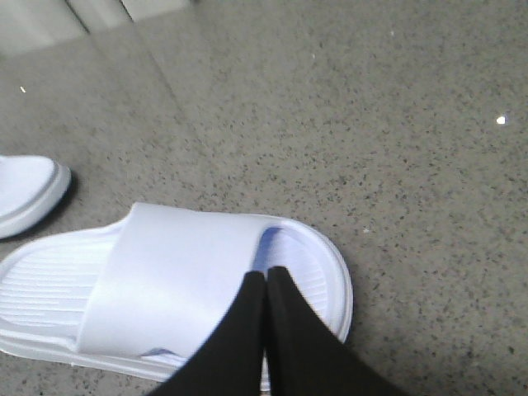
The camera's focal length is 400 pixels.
> Which way is the slipper at column 34, row 181 from the gripper, left or right? Tell me briefly.
Should be left.
> How far ahead of your fingertips is the slipper at column 34, row 181, counting only the way the gripper faces? Tell me briefly.
213 mm forward.
